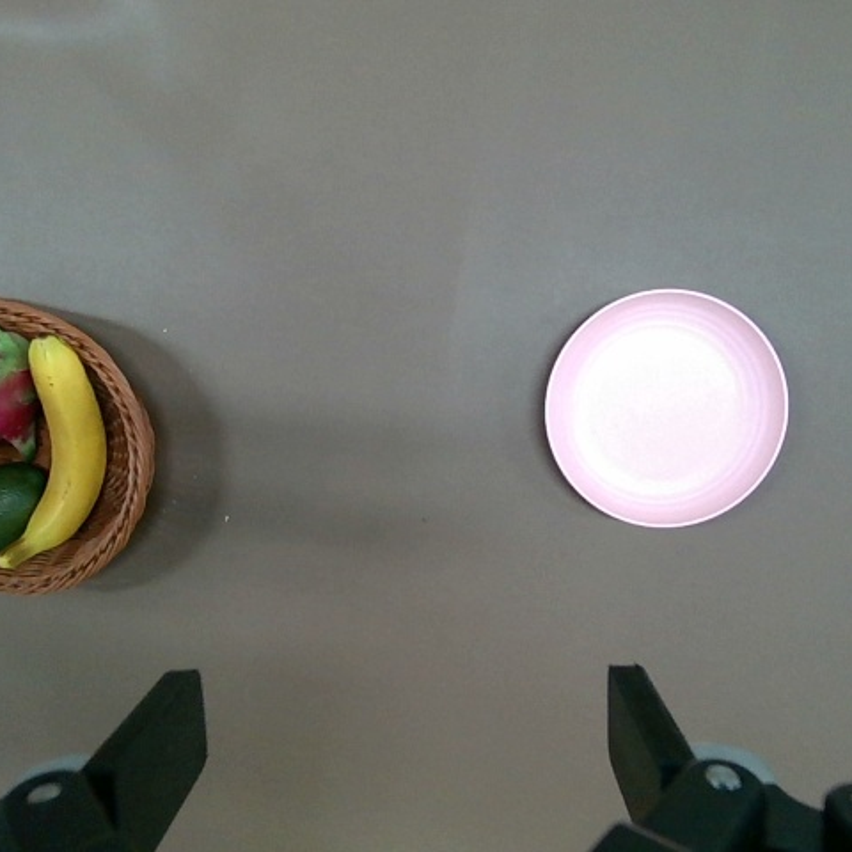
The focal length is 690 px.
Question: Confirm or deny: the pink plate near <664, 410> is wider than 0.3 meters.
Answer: no

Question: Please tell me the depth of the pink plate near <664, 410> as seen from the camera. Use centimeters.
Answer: The depth is 57.9 centimeters.

